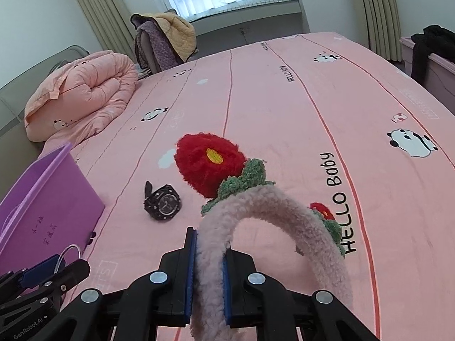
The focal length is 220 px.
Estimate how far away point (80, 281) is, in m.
0.158
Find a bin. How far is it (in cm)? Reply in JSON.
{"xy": [51, 210], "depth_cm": 35.0}
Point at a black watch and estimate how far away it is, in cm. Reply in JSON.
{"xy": [162, 203], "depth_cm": 39.0}
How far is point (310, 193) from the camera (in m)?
0.321
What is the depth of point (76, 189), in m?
0.425
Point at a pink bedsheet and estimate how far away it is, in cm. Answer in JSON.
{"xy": [300, 102], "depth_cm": 51.9}
